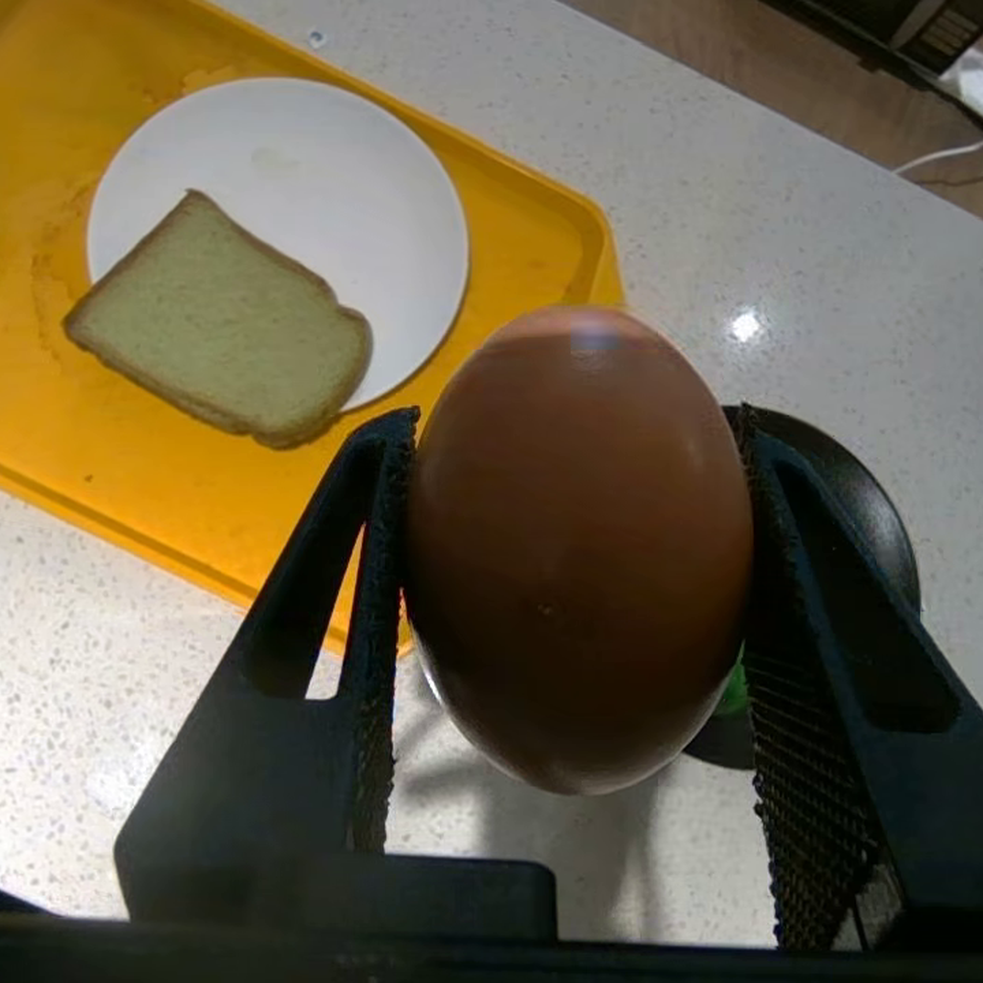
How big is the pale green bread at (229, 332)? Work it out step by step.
Actual size ≈ 13.5 cm
Endpoints: (125, 258), (338, 411)
Apparent size = √((338 − 125)² + (411 − 258)²) = 262 px
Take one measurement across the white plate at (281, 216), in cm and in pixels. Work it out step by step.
Actual size ≈ 20.0 cm
Endpoints: (128, 139), (457, 305)
Apparent size = √((457 − 128)² + (305 − 139)²) = 369 px
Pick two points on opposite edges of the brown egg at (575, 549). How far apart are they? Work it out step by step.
Actual size ≈ 3.8 cm
Endpoints: (409, 544), (751, 556)
Apparent size = √((751 − 409)² + (556 − 544)²) = 342 px
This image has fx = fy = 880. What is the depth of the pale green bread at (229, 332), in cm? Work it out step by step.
Distance from the camera = focal length × actual size / apparent size = 880 × 13.5 / 262 = 45.3 cm
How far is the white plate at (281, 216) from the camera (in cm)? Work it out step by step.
Distance from the camera = focal length × actual size / apparent size = 880 × 20.0 / 369 = 47.7 cm
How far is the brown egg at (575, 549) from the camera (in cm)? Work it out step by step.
Distance from the camera = focal length × actual size / apparent size = 880 × 3.8 / 342 = 9.8 cm
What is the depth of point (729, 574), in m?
0.095
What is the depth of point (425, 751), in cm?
45.0
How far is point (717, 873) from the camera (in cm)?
46.6
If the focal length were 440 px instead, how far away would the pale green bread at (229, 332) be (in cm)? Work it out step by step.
Distance from the camera = focal length × actual size / apparent size = 440 × 13.5 / 262 = 22.7 cm
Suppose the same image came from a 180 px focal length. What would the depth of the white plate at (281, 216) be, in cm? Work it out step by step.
Distance from the camera = focal length × actual size / apparent size = 180 × 20.0 / 369 = 9.8 cm
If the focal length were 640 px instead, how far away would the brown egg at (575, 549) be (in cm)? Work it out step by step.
Distance from the camera = focal length × actual size / apparent size = 640 × 3.8 / 342 = 7.1 cm
